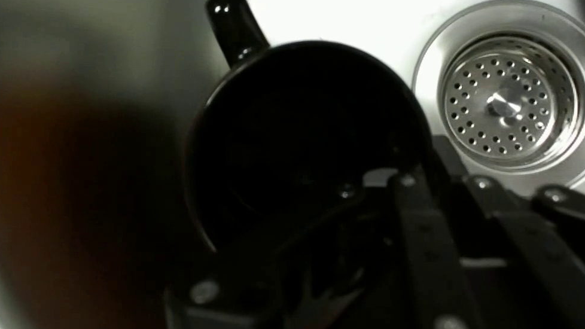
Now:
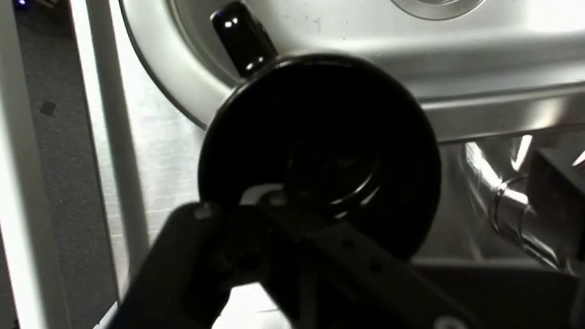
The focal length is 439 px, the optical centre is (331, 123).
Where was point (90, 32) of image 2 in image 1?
out of view
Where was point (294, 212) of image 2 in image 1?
on the gripper
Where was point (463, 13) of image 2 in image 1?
hidden
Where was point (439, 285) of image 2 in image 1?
on the gripper
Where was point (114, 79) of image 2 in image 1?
out of view
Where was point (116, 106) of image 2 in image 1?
out of view
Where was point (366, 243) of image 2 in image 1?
on the gripper
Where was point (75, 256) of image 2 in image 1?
out of view
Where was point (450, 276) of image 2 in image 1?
on the gripper
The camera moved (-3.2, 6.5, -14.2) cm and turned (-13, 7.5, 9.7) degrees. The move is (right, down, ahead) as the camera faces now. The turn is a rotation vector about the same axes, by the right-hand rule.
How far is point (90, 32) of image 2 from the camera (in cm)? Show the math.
Match in image 1: out of view, so can't triangulate
Depth by eye: about 28.4 cm
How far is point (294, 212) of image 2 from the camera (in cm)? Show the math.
Match in image 1: it moves with the camera, so can't triangulate
Depth by eye: about 11.1 cm
